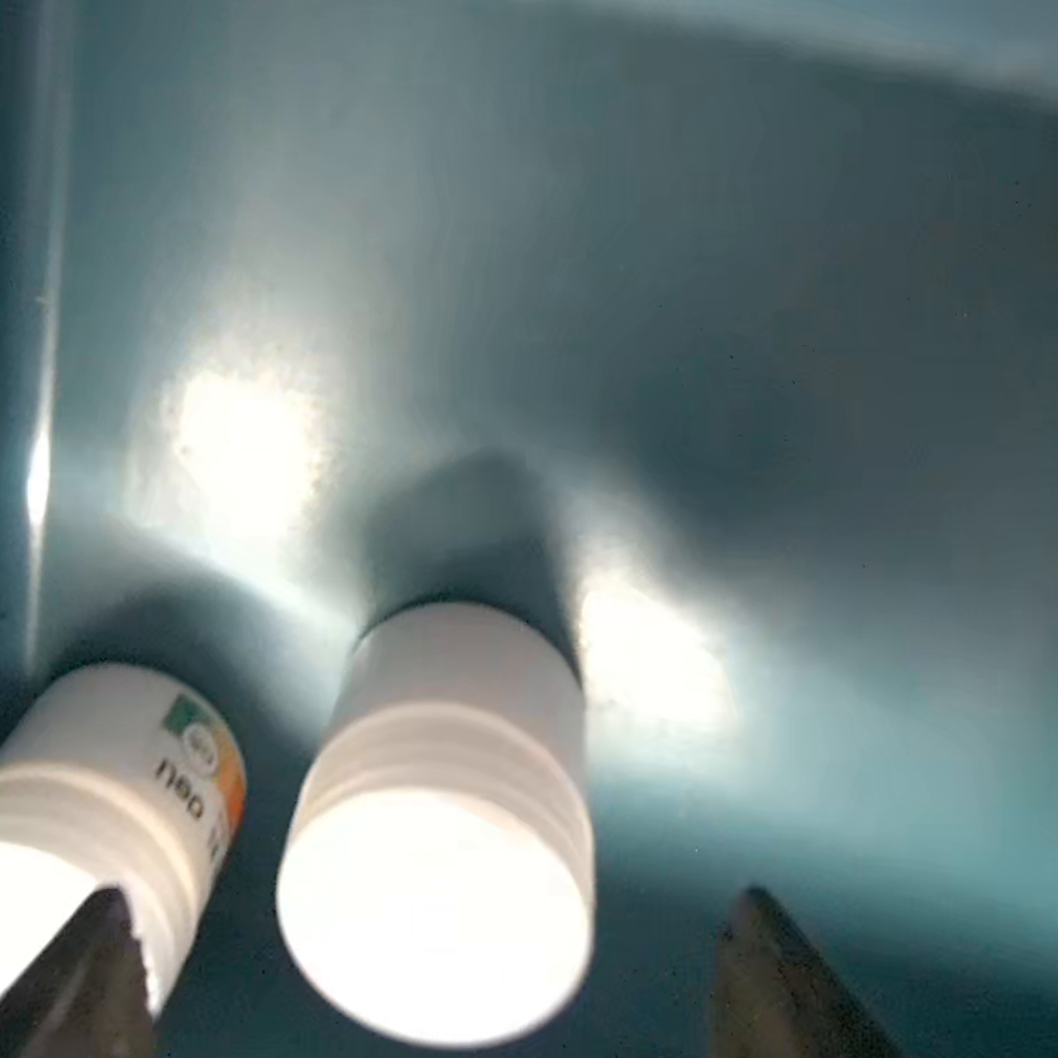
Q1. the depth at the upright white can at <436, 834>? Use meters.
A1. The upright white can at <436, 834> sits about 0.102 meters away.

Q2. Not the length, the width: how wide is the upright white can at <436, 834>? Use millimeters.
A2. Approximately 34 millimeters.

